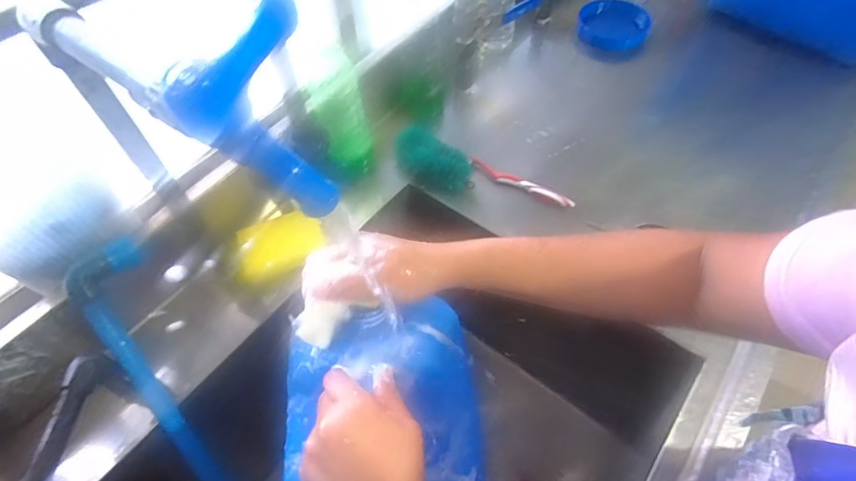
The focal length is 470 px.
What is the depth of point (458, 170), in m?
0.61
